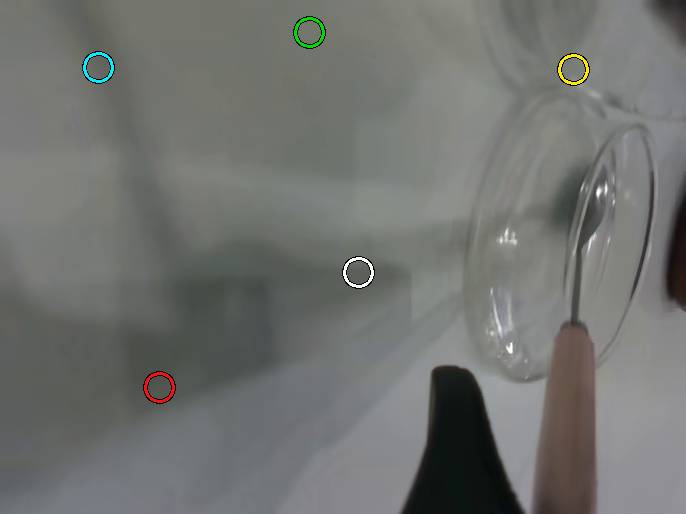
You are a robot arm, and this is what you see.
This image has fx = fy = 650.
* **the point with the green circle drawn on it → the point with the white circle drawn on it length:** 4.9 cm
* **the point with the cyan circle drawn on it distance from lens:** 8.4 cm
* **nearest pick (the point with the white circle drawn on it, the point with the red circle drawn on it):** the point with the red circle drawn on it
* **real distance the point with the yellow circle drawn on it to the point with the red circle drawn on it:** 15.4 cm
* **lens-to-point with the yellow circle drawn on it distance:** 19.5 cm
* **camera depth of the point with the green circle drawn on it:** 11.1 cm
